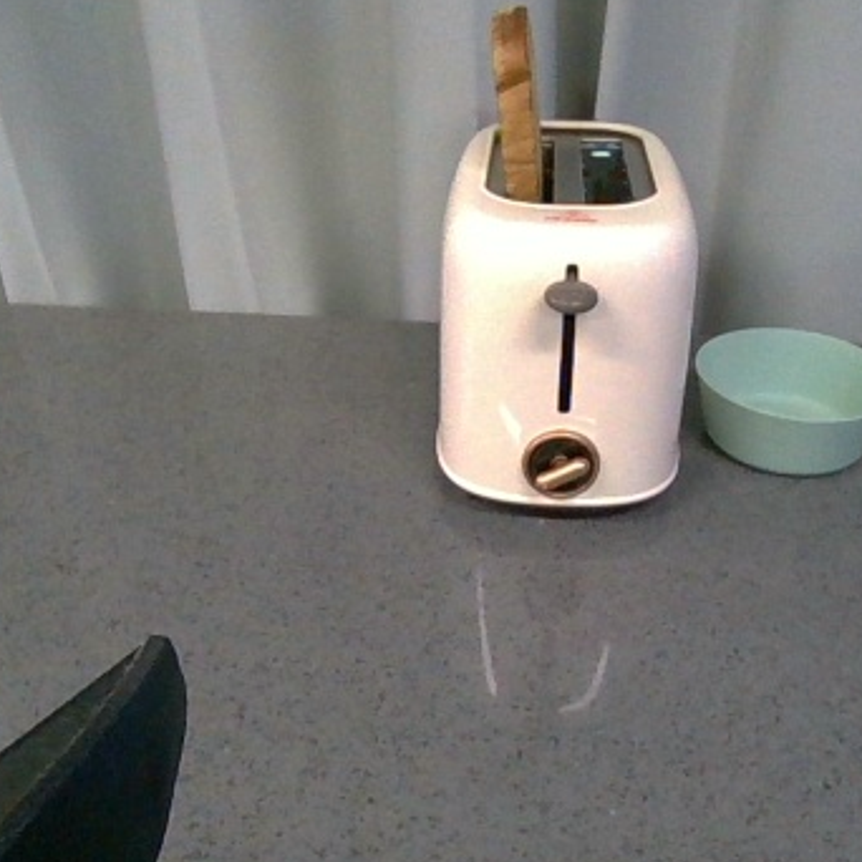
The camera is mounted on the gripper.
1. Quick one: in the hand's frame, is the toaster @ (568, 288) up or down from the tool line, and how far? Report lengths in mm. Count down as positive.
89
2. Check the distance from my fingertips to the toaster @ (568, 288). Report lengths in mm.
371
